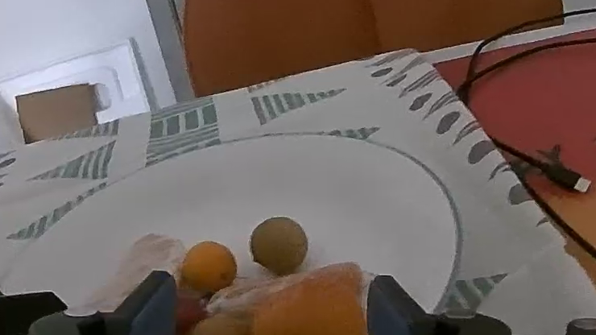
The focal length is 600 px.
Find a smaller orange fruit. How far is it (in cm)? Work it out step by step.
Pixel: (209, 270)
Opposite edges: (185, 256), (232, 279)
Span in the image = sqrt((232 - 185)^2 + (279 - 256)^2) = 52 px
Real span ≈ 2.4 cm
Depth = focal length * real span / span in the image = 600 * 2.4 / 52 = 27.7 cm
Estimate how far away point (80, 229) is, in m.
0.298
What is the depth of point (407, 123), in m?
0.376
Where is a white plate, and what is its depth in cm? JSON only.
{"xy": [365, 204], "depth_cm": 27.6}
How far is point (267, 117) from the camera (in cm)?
44.1
